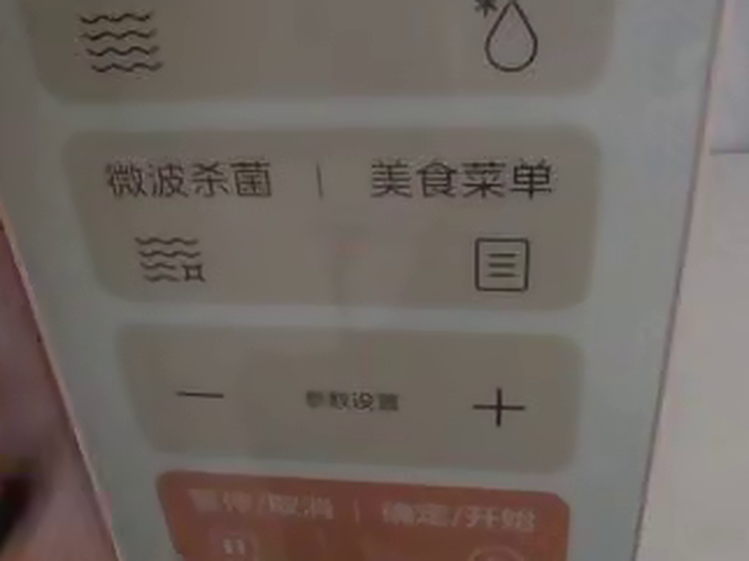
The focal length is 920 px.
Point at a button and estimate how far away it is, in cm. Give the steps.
Location: (338, 396)
Endpoints: (129, 388), (578, 405)
Size in the image = sqrt((578 - 129)^2 + (405 - 388)^2) = 449 px
True size ≈ 5.9 cm
Distance = focal length * true size / size in the image = 920 * 5.9 / 449 = 12.1 cm
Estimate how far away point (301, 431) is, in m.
0.123
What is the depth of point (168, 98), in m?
0.097
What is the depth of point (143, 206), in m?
0.106
